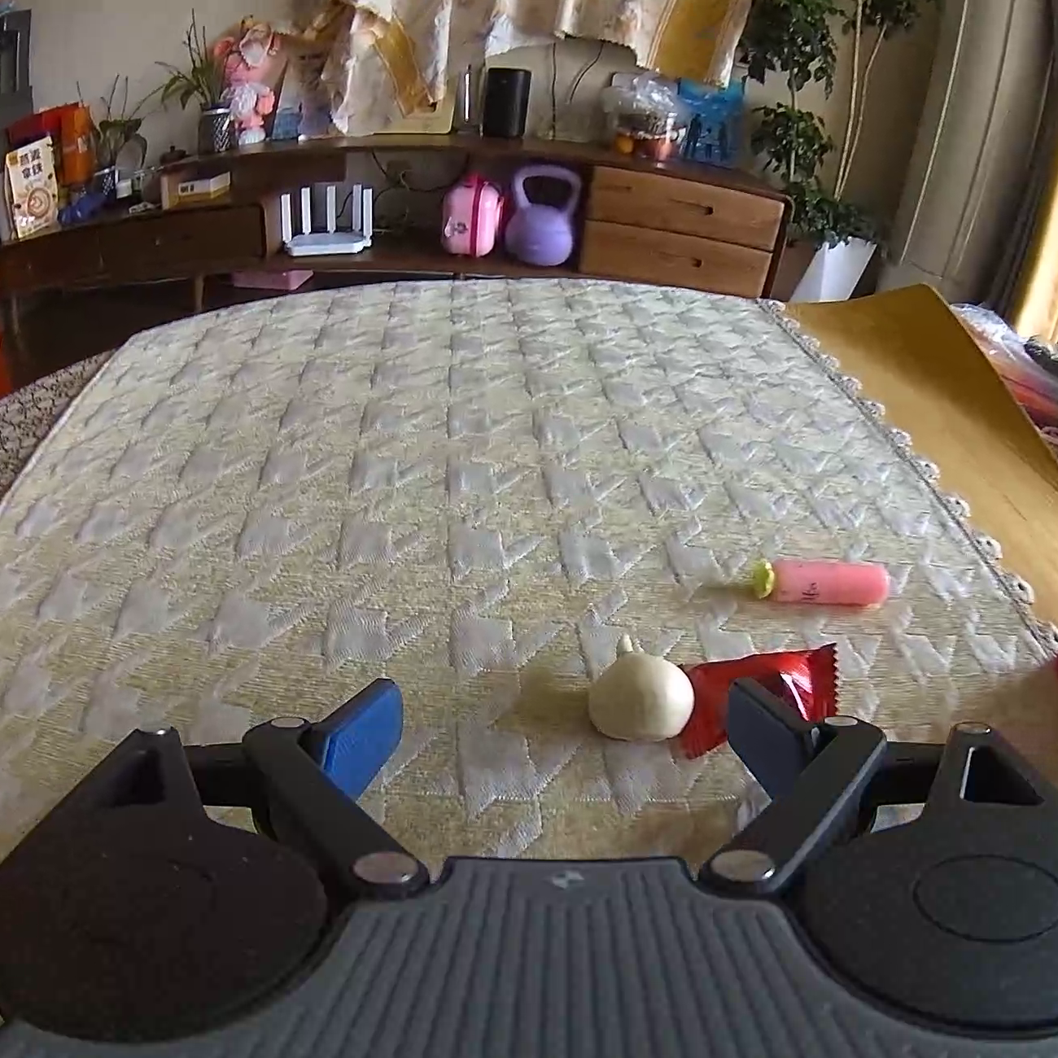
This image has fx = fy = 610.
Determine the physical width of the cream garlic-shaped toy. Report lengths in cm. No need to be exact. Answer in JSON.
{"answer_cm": 3}
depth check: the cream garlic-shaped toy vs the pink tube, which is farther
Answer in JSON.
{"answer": "pink tube"}
